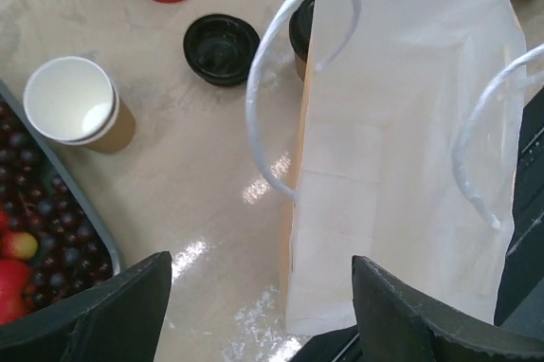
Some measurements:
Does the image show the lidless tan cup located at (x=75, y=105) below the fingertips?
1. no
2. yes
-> 1
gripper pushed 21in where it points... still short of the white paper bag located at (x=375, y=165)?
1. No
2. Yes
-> 1
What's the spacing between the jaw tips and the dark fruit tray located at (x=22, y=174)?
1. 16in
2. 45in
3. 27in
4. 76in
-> 1
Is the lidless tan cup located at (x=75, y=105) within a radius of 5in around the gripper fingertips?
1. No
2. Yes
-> 1
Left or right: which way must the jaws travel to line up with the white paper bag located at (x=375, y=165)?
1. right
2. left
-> 1
